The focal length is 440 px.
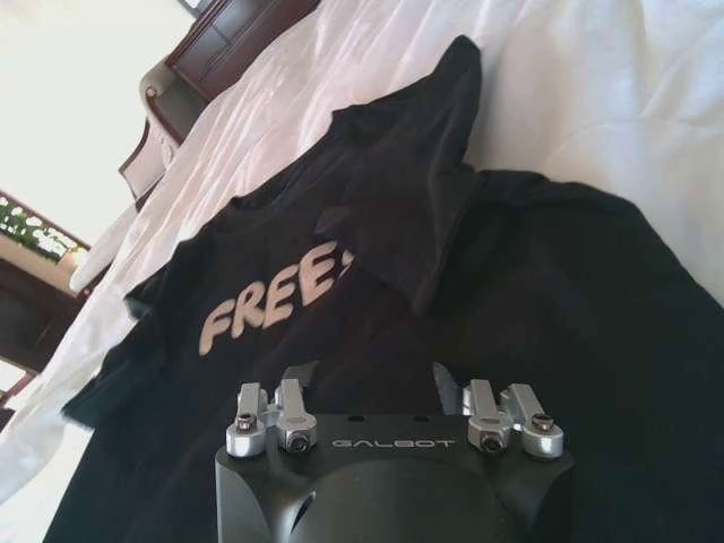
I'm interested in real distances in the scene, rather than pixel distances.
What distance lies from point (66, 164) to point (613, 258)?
4.389 m

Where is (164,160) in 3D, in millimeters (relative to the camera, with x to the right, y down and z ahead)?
(-1356, -812, 3098)

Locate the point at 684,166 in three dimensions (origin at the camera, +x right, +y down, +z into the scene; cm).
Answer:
(14.5, -4.8, 19.4)

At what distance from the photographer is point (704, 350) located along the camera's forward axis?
0.487 feet

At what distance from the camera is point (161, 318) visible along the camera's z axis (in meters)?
0.428

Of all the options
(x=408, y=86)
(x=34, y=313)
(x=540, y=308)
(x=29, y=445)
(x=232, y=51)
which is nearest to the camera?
(x=540, y=308)

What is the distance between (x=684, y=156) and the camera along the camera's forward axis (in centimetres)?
19.7

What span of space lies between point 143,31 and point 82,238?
2031mm

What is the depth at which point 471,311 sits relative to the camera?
220mm

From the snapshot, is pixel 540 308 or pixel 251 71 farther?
pixel 251 71

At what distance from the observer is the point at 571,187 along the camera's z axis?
0.683ft

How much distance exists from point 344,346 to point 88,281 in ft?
12.409

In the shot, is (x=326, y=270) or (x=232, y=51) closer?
(x=326, y=270)

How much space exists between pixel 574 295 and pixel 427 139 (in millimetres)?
171

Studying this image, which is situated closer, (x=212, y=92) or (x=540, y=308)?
(x=540, y=308)

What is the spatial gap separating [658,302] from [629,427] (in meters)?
0.049

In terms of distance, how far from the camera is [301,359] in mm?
292

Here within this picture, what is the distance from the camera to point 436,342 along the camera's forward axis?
226 millimetres

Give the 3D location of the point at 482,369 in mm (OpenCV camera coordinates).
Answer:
(57, 43, 200)

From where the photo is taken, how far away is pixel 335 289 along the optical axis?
1.028 ft

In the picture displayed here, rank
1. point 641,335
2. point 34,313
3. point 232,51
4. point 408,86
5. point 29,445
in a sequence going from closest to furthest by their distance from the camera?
1. point 641,335
2. point 408,86
3. point 29,445
4. point 232,51
5. point 34,313

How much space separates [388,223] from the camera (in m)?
0.286

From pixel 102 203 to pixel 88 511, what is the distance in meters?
4.209
